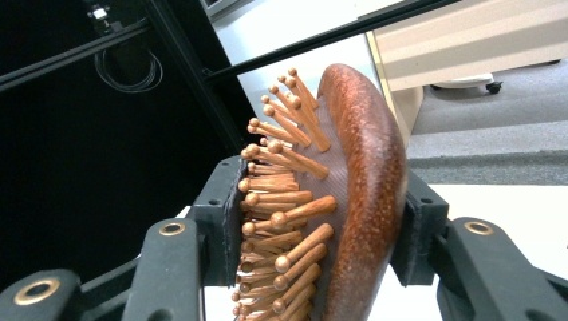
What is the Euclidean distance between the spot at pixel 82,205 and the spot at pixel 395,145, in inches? Best guess: 53.8 in.
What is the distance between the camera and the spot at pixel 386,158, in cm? Its depth is about 6.7 cm.
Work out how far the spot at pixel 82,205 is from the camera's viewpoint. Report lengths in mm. Somewhere near 1146 mm.
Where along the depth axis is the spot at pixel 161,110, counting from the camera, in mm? Maybe 1377 mm.
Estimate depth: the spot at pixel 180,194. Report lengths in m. Roughly 1.464 m.
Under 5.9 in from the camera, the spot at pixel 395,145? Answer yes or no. Yes
